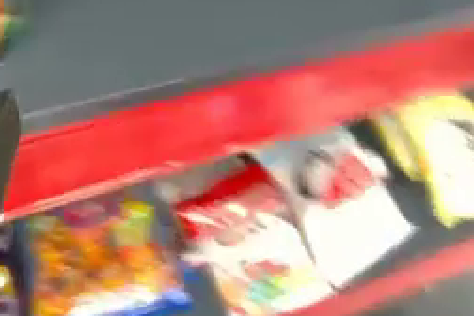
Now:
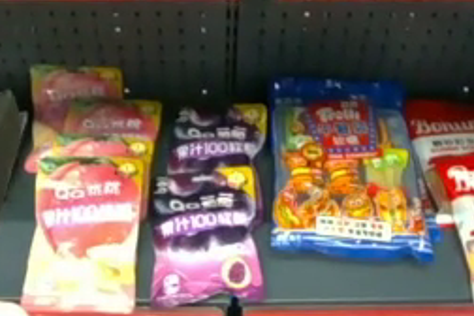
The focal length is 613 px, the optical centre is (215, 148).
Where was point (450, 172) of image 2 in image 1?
[190, 215]
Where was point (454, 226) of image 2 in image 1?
[205, 266]
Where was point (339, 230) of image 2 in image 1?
[100, 307]
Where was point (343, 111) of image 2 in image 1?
hidden
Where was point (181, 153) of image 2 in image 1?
out of view
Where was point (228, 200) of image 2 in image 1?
out of view
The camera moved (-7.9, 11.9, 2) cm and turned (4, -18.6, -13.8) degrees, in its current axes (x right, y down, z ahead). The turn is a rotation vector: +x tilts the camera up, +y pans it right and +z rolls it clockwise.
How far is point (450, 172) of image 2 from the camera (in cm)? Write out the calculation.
Same point in image 1: (190, 215)
Lens distortion: small
With the camera's turn undone = (190, 215) rotated by (-4, 18.6, 13.8) degrees = (371, 278)
Disparity in y = 278 - 172 = 106 px
Pixels from centre = 278 - 148 = 130 px
Depth = (focal length · move down - pixels from centre · move ahead) / disparity = (613 · 11.9 - 130 · 2) / 106 = (7294.7 - 260) / 106 = 7034.7 / 106 = 66.4 cm
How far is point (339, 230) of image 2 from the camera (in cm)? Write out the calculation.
Same point in image 1: (100, 307)
Lens distortion: small
With the camera's turn undone = (100, 307) rotated by (-4, 18.6, 13.8) degrees = (259, 342)
Disparity in y = 342 - 230 = 112 px
Pixels from centre = 342 - 148 = 194 px
Depth = (focal length · move down - pixels from centre · move ahead) / disparity = (613 · 11.9 - 194 · 2) / 112 = (7294.7 - 388) / 112 = 6906.7 / 112 = 61.7 cm
